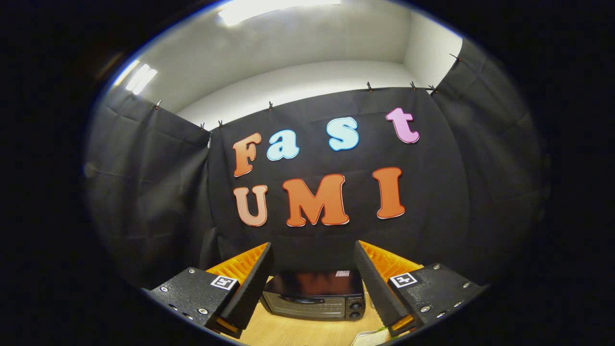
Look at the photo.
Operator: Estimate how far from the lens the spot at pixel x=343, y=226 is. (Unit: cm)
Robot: Depth: 74.2 cm.
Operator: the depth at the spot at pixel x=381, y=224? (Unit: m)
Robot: It's roughly 0.700 m from the lens.
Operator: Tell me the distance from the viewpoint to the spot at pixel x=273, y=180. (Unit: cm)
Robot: Estimated at 88.6 cm.
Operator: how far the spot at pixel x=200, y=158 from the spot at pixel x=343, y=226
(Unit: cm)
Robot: That's roughly 116.7 cm.
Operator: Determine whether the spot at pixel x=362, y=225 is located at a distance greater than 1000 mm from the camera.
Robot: No.
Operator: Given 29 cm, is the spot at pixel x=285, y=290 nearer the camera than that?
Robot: No.
